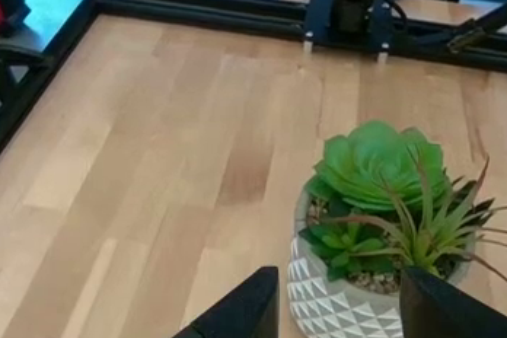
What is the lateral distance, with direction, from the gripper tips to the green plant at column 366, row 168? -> right by 39 mm
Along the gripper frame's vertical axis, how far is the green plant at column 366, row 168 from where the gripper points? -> down by 34 mm
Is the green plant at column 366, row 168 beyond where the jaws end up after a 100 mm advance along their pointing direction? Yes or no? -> yes
